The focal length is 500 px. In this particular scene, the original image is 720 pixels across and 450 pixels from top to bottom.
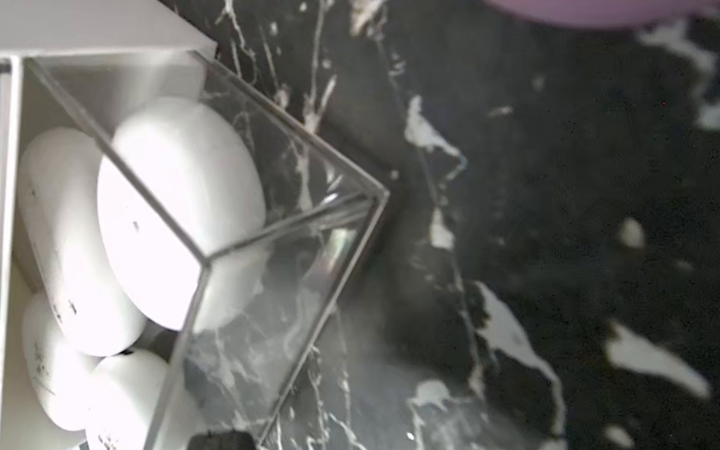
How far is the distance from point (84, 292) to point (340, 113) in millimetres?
78

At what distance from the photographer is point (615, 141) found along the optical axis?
80mm

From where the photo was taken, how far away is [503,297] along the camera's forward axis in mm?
94

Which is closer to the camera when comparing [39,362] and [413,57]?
[413,57]

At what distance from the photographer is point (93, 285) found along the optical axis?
0.12 metres

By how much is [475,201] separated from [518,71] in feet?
0.07

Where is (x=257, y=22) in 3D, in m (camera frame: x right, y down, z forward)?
(-0.023, -0.042, 0.107)

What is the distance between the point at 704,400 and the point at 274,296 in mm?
60

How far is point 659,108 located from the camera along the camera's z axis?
7.7 centimetres

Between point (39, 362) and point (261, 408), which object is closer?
point (261, 408)

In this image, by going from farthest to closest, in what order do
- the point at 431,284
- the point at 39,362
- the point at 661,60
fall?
the point at 39,362
the point at 431,284
the point at 661,60

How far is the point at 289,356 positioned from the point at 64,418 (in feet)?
0.32

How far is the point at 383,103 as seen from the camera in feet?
0.32

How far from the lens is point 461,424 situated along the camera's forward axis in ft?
0.34

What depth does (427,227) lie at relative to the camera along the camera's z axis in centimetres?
9.8

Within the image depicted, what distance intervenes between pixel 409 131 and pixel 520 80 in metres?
0.02

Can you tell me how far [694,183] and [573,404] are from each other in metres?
0.04

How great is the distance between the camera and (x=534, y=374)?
0.09 metres

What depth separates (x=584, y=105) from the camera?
0.08 metres

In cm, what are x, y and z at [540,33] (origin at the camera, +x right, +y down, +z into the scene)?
(2.5, -2.6, 8.1)

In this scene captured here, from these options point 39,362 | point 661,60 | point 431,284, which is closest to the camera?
point 661,60

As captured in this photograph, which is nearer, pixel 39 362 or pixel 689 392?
pixel 689 392

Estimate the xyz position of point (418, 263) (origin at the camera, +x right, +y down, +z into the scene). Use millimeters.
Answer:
(9, 6, 100)
